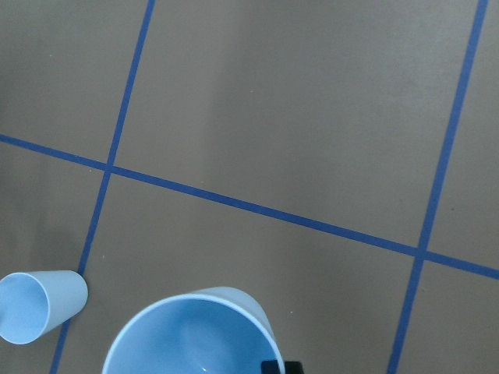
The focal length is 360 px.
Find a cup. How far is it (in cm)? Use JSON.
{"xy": [39, 300], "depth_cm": 43.4}
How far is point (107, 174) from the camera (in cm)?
47.0
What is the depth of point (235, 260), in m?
0.431
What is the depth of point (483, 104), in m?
0.393
